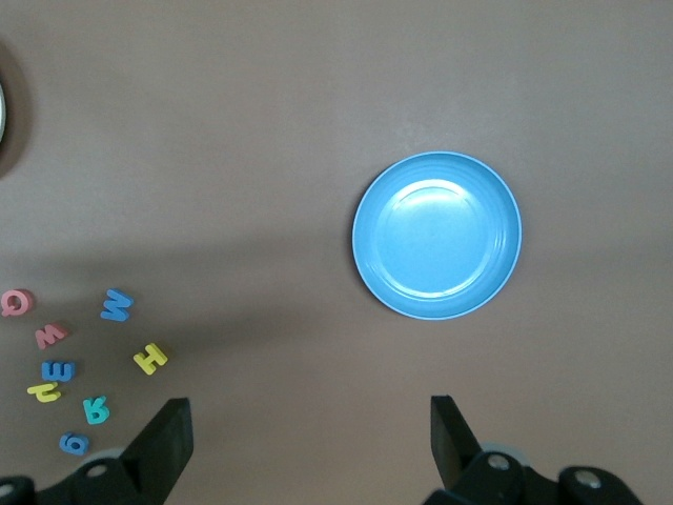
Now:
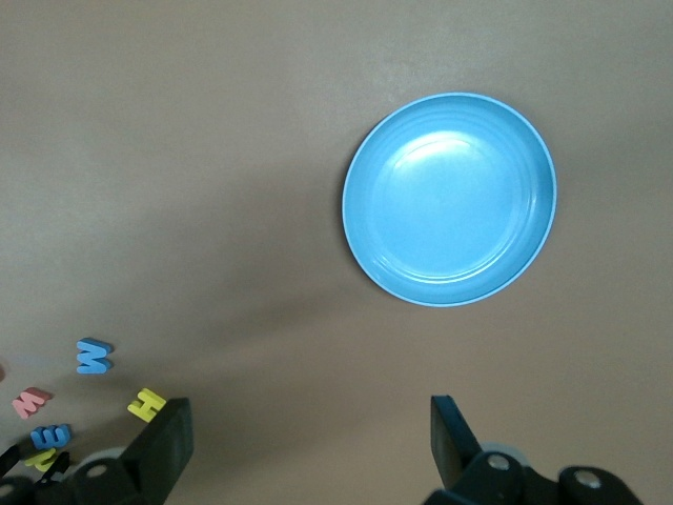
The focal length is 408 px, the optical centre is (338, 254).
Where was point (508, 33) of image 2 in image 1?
[502, 119]
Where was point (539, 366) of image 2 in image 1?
[488, 389]
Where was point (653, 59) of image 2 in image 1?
[604, 161]
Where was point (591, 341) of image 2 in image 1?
[533, 375]
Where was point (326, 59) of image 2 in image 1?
[364, 109]
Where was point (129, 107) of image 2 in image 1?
[206, 112]
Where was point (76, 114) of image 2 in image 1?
[163, 108]
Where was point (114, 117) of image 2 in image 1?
[192, 116]
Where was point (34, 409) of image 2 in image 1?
[52, 342]
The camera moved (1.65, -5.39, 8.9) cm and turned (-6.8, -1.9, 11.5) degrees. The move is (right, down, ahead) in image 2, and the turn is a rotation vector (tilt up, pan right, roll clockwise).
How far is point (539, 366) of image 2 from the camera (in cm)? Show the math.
Same point in image 1: (488, 389)
Lens distortion: small
Without the rotation = (488, 389) rotated by (6.8, 1.9, -11.5) degrees = (518, 306)
Shift in y = 306 - 366 = -60 px
Pixels from centre = 306 - 254 = 52 px
Depth = (focal length · move down - pixels from centre · move ahead) / shift = (408 · (-5.39) - 52 · 8.9) / (-60) = (-2199.12 - 462.8) / (-60) = -2661.92 / (-60) = 44.4 cm
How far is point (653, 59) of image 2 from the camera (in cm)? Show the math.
Same point in image 1: (604, 161)
Lens distortion: small
Without the rotation = (604, 161) rotated by (6.8, 1.9, -11.5) degrees = (605, 49)
Shift in x = 605 - 653 = -48 px
Pixels from centre = 605 - 338 = 267 px
Depth = (focal length · move right - pixels from centre · move ahead) / shift = (408 · 1.65 - 267 · 8.9) / (-48) = (673.2 - 2376.3) / (-48) = -1703.1 / (-48) = 35.5 cm
